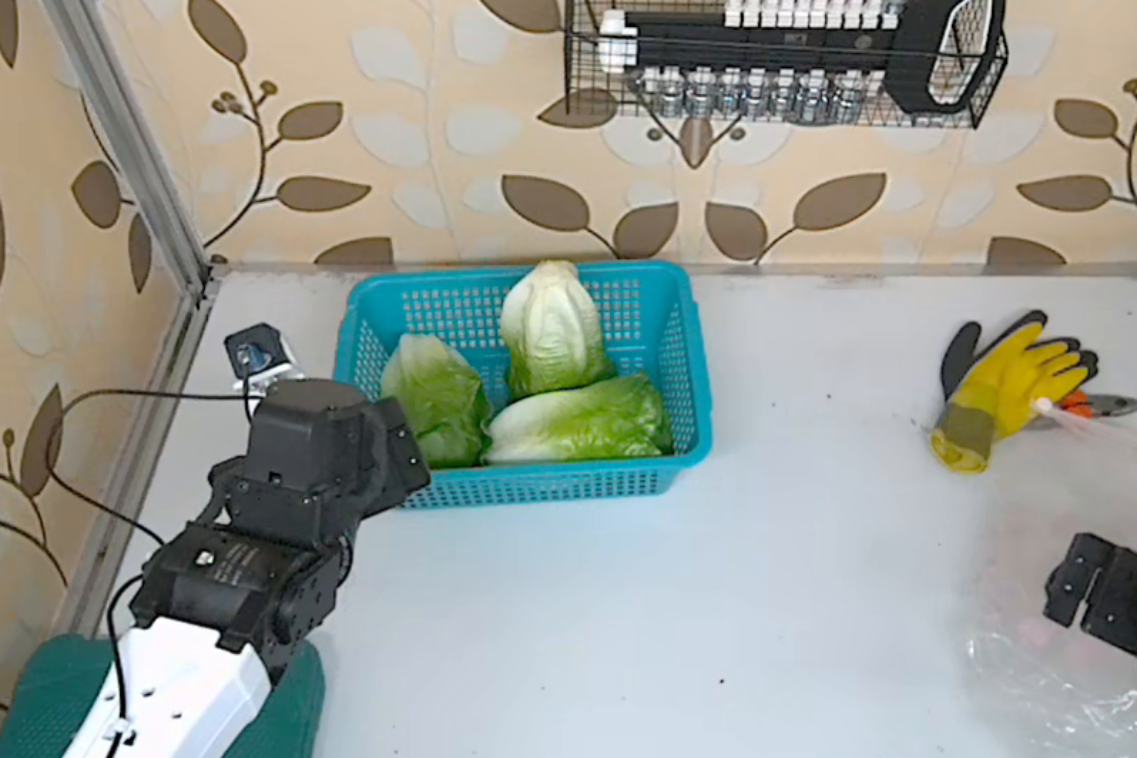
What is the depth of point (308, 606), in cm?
54.7
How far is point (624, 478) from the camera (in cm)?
97.7
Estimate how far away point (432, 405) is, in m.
0.974
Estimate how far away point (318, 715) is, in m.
0.907
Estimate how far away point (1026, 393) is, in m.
1.080
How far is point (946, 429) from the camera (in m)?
1.054
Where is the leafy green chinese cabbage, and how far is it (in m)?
(616, 416), 0.954 m
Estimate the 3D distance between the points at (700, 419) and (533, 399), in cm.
16.3
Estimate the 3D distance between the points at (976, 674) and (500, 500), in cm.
49.8
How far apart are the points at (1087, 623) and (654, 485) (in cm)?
41.2
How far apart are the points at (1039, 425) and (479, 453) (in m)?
0.561
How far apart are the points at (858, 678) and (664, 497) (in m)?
0.257
